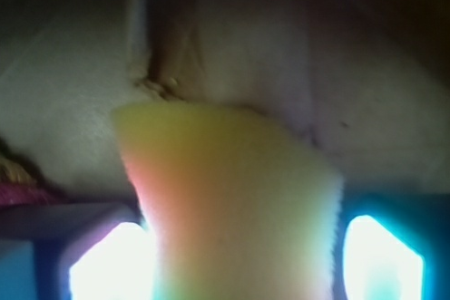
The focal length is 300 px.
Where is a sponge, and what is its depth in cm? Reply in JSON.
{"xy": [233, 195], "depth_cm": 7.9}
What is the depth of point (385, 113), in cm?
8.1
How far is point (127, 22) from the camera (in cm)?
7.4
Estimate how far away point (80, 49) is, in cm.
7.4
